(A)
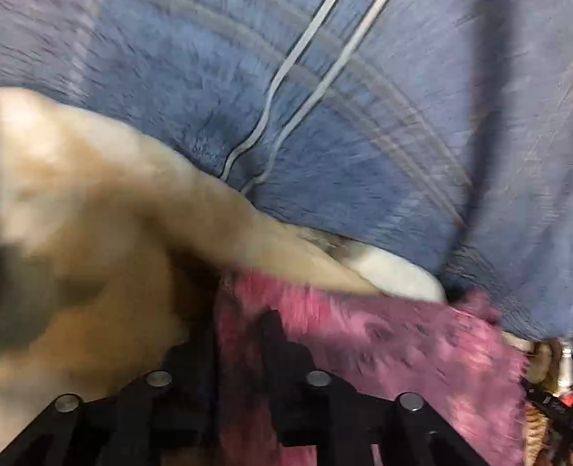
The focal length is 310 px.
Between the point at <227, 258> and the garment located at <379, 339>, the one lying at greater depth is the garment located at <379, 339>.
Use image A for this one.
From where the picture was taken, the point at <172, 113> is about 9.0cm away.
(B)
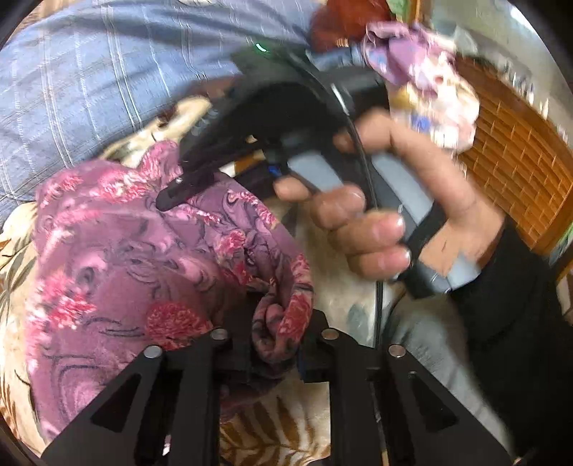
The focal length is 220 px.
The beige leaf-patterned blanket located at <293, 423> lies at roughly 13.0cm from the camera.
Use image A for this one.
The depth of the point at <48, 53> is 6.3cm.
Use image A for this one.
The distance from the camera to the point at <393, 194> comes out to 13.0cm.
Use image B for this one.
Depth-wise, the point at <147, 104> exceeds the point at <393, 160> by 20.3cm.
